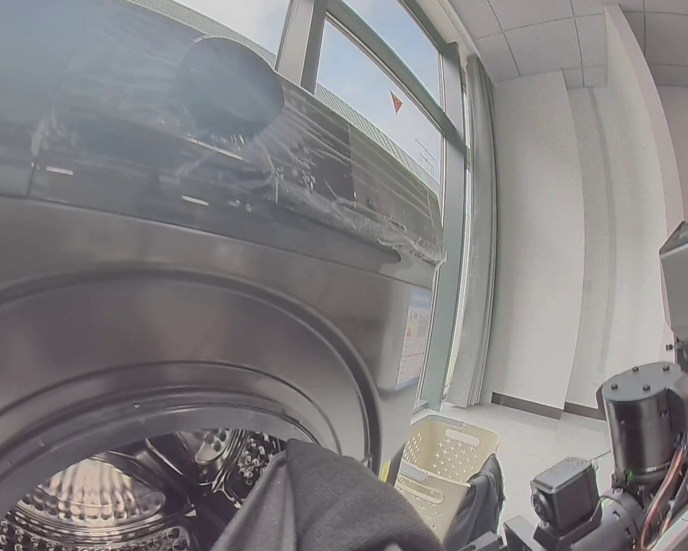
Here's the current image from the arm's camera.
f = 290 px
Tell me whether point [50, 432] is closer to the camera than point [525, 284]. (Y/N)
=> Y
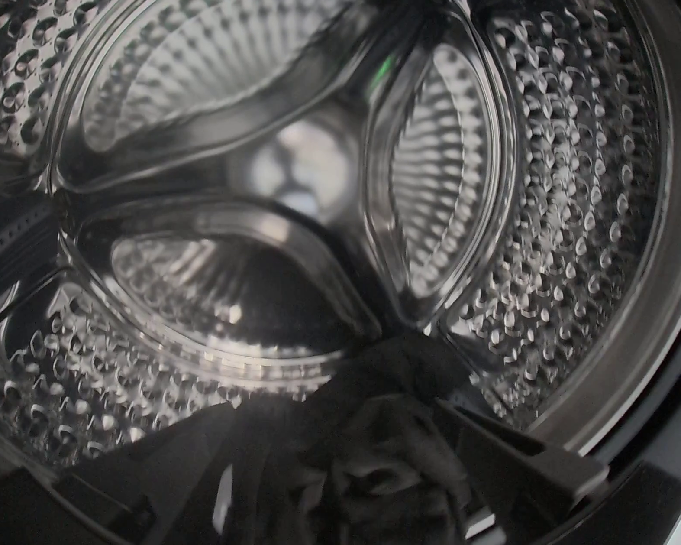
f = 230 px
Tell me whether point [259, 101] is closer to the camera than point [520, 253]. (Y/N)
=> Y
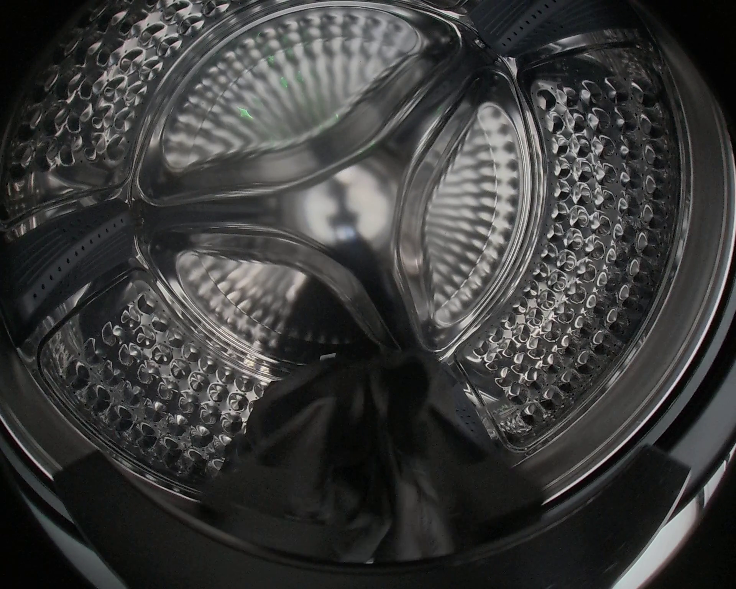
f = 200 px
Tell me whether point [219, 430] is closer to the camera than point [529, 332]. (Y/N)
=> Y
